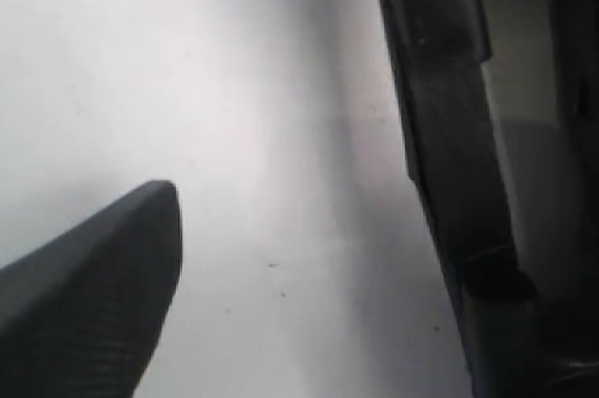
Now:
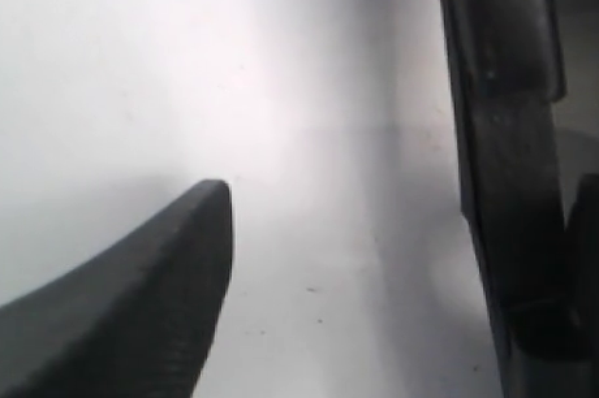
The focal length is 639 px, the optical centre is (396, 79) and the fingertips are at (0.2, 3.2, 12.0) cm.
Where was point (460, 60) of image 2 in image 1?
[395, 32]
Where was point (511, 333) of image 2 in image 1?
[461, 284]
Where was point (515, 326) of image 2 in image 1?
[464, 276]
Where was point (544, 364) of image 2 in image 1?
[493, 307]
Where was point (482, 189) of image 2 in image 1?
[423, 147]
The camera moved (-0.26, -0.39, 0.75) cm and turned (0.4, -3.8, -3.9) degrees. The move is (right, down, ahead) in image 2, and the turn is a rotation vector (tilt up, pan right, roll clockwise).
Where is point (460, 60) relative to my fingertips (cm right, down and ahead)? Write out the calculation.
Match in image 1: (395, 32)
Lens distortion: small
Corrected for the turn = (395, 32) rotated by (-0.4, 3.8, 3.9) degrees = (440, 38)
Shift in y = 38 - 60 = -22 px
Pixels from centre = 38 - 79 = -41 px
Depth = (focal length * move down - pixels from centre * move ahead) / shift = (639 * (-0.39) - (-41) * 0.75) / (-22) = (-249.21 - (-30.75)) / (-22) = -218.46 / (-22) = 9.9 cm
Right of the camera = (x - centre x) * depth / focal length = (460 - 396) * 9.9 / 639 = 1.0 cm
Down from the camera = (y - centre y) * depth / focal length = (60 - 79) * 9.9 / 639 = -0.3 cm
Offset = (right, down, depth) - fingertips = (1.0, -0.3, 9.9) - (0.2, 3.2, 12.0) = (0.8, -3.5, -2.1) cm
If I closed now, would that point be between the fingertips? no
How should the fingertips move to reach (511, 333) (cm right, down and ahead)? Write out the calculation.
Match in image 1: (461, 284)
Lens distortion: small
Corrected for the turn = (461, 284) rotated by (-0.4, 3.8, 3.9) degrees = (490, 296)
Shift in y = 296 - 333 = -37 px
Pixels from centre = 296 - 79 = 217 px
Depth = (focal length * move down - pixels from centre * move ahead) / shift = (639 * (-0.39) - 217 * 0.75) / (-37) = (-249.21 - 162.75) / (-37) = -411.96 / (-37) = 11.1 cm
Right of the camera = (x - centre x) * depth / focal length = (511 - 396) * 11.1 / 639 = 2.0 cm
Down from the camera = (y - centre y) * depth / focal length = (333 - 79) * 11.1 / 639 = 4.4 cm
Offset = (right, down, depth) - fingertips = (2.0, 4.4, 11.1) - (0.2, 3.2, 12.0) = (1.8, 1.2, -0.9) cm
If I closed now, would that point be between the fingertips? yes
